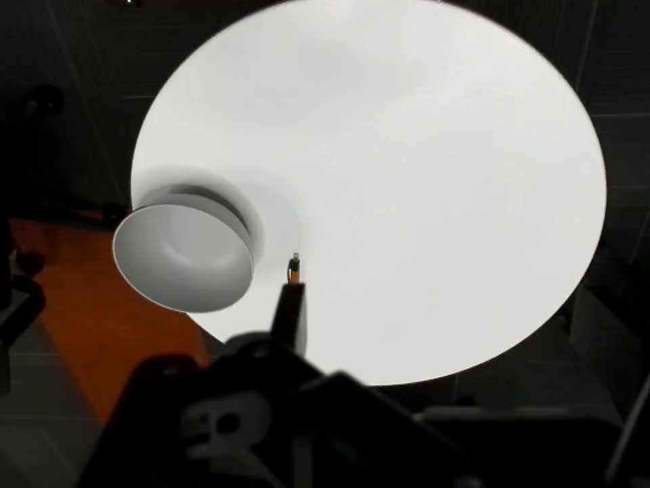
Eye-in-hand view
From this vantage point, how far off is the spot at <198, 336>? In meters, please. Just the number.
=> 1.82
Estimate how far from the lens the spot at <470, 388> is. In meters, please. Just the number.
=> 1.94
Along the viewing direction, how far away is the spot at <214, 200>? In meters, please. Just the number.
=> 0.61
